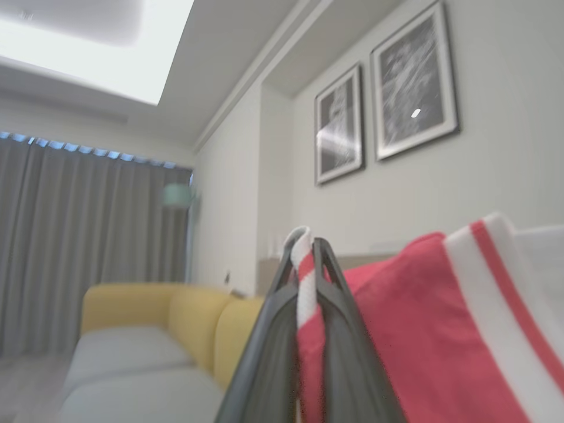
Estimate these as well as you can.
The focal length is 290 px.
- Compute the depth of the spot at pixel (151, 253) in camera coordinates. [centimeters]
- 330.9 centimeters.
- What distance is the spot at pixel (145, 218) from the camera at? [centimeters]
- 334.2 centimeters.
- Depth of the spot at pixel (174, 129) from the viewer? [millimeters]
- 3268 millimeters.
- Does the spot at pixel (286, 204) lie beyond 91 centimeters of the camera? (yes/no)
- Yes.
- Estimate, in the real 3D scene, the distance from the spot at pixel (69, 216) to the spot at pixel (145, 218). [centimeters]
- 69.7 centimeters.
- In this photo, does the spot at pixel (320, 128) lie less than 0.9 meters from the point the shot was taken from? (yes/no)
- No.
